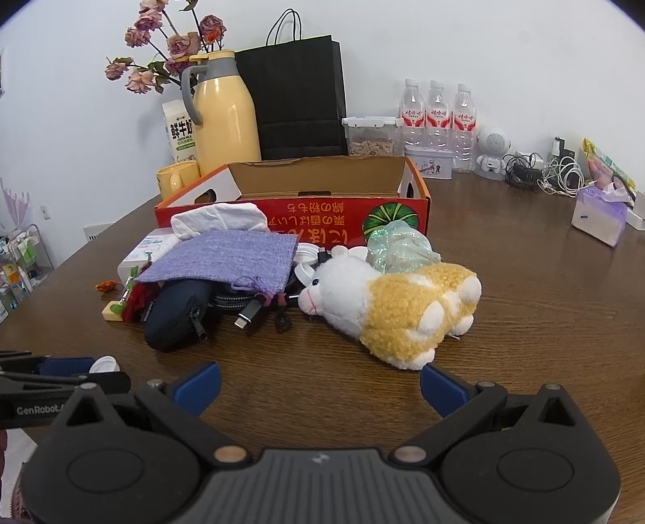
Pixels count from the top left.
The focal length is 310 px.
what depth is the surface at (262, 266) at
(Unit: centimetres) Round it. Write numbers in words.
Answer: twenty-five centimetres
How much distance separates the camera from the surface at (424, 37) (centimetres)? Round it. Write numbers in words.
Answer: fifty-seven centimetres
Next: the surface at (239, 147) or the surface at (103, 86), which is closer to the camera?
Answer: the surface at (239, 147)
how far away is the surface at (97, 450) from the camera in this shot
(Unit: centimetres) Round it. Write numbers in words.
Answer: four centimetres
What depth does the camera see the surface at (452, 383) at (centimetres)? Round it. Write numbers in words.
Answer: ten centimetres
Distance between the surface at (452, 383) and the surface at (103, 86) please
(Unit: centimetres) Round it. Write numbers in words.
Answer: one hundred twenty-nine centimetres
